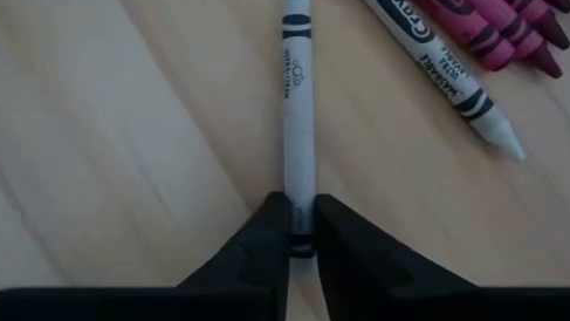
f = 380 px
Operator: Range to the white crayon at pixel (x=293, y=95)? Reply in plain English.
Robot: In this image, the depth of the white crayon at pixel (x=293, y=95) is roughly 10.3 centimetres.
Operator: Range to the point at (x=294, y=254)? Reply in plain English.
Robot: In this image, the depth of the point at (x=294, y=254) is roughly 10.4 centimetres.
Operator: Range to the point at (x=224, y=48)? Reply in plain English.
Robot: In this image, the depth of the point at (x=224, y=48) is roughly 10.7 centimetres.
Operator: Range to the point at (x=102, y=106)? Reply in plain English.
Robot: In this image, the depth of the point at (x=102, y=106) is roughly 10.3 centimetres.
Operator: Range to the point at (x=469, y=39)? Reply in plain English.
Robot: In this image, the depth of the point at (x=469, y=39) is roughly 11.0 centimetres.
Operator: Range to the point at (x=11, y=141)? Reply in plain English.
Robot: In this image, the depth of the point at (x=11, y=141) is roughly 10.1 centimetres.
